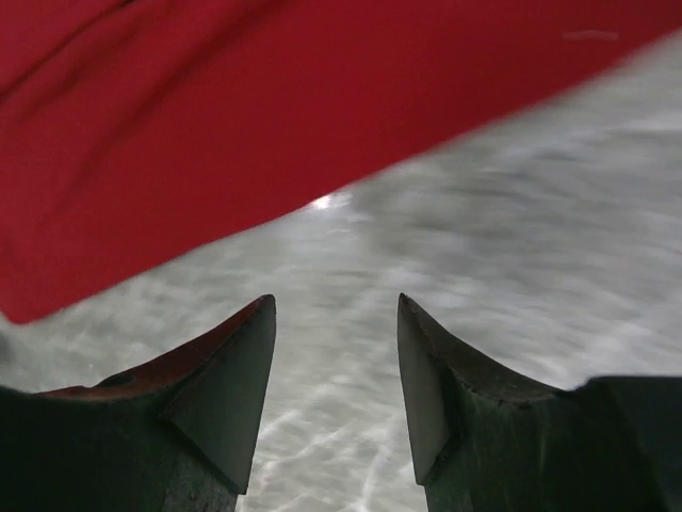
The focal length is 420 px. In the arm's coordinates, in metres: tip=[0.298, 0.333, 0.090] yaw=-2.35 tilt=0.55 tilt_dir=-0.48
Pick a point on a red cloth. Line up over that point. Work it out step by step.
Red cloth: pixel (168, 125)
Spot straight below the gripper: (366, 239)
Gap right in the picture ~ -0.098 m
Gap up in the picture ~ 0.058 m
Picture right, in the arm's axes = (cos(yaw), sin(yaw)) = (cos(-2.35), sin(-2.35)) = (-0.703, -0.711)
Picture up, in the arm's axes = (-sin(yaw), cos(yaw)) = (0.711, -0.703)
Move = gap right * picture right + gap up * picture up = -0.098 * (-0.703, -0.711) + 0.058 * (0.711, -0.703) = (0.110, 0.029) m
Goal = tip + move = (0.298, 0.333) + (0.110, 0.029) = (0.408, 0.362) m
Length of the move = sqrt(0.110**2 + 0.029**2) = 0.114 m
Lined up before the move (within 0.02 m)? 0.114 >= 0.02, so no
